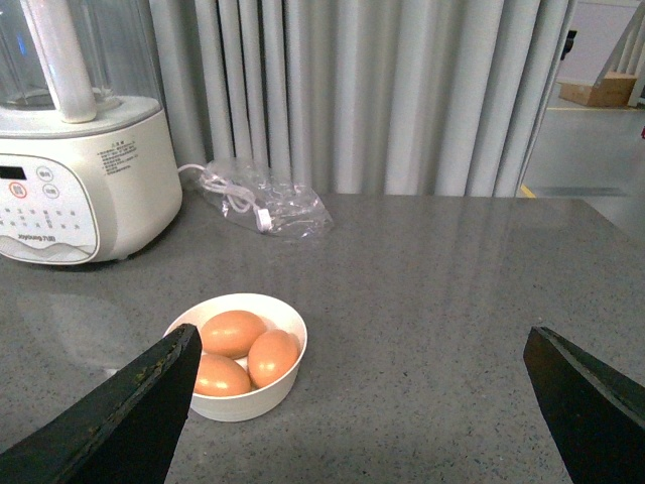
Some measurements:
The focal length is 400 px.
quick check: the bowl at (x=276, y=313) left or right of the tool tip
Left!
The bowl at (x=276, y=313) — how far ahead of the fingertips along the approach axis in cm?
Something like 22.0 centimeters.
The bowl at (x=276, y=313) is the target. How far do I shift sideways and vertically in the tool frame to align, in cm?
Move the gripper 5.2 centimeters to the left and 17.3 centimeters down.
